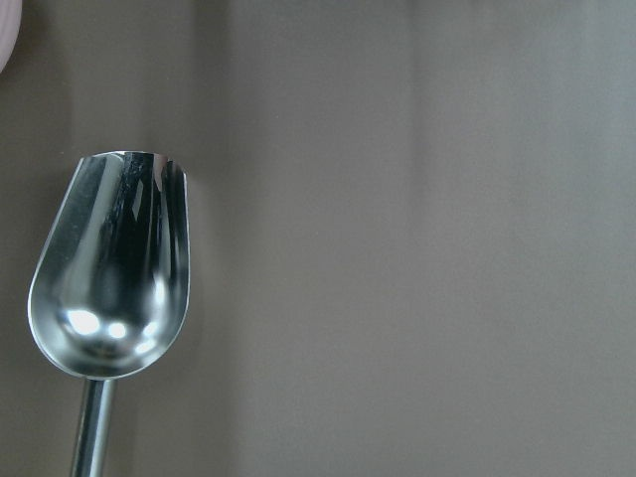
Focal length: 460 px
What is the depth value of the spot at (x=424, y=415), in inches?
Estimated at 13.2 inches.
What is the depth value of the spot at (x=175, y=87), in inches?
Estimated at 12.7 inches.
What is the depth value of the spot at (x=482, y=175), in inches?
Estimated at 13.0 inches.
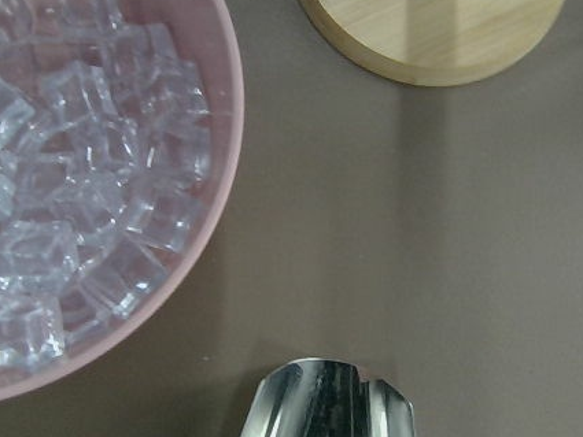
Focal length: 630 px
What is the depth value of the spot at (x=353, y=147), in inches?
Estimated at 12.8 inches.
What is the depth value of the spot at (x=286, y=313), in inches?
Estimated at 12.2 inches.
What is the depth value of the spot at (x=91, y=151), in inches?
Estimated at 10.7 inches.
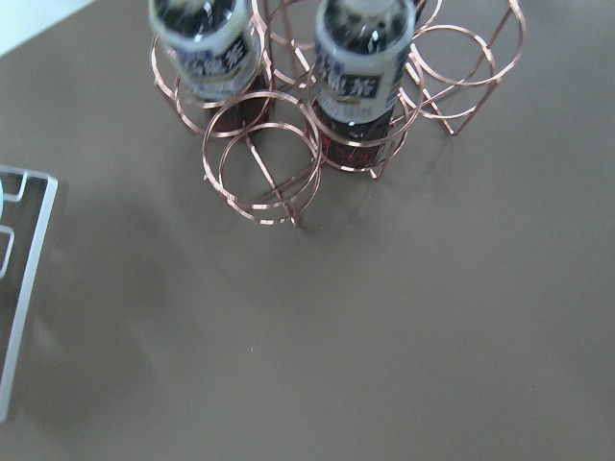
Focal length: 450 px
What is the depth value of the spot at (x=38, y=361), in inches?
Estimated at 16.3 inches.
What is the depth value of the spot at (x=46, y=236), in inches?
Estimated at 17.0 inches.
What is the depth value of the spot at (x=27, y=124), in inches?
Estimated at 17.7 inches.
